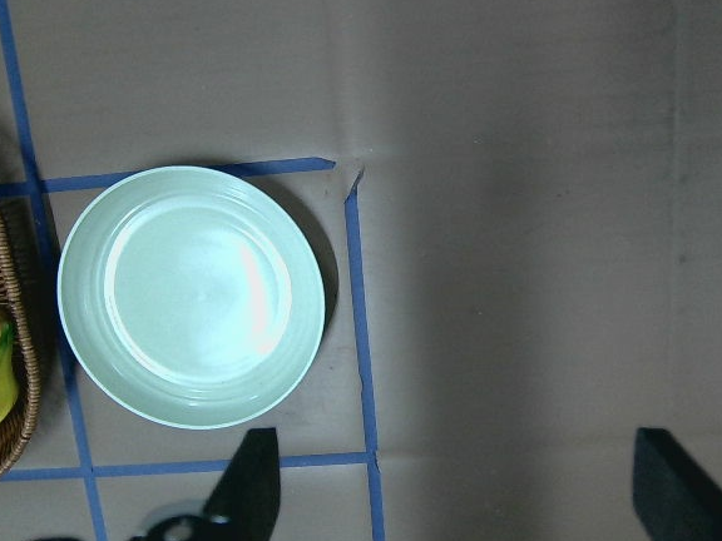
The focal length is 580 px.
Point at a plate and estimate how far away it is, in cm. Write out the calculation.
Pixel: (193, 301)
Opposite edges: (58, 297), (324, 297)
Apparent size = 324 - 58 = 266 px
True size ≈ 19.4 cm
Depth = focal length * true size / apparent size = 580 * 19.4 / 266 = 42.3 cm
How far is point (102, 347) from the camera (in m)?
0.442
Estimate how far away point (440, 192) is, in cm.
43.0
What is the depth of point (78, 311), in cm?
43.3
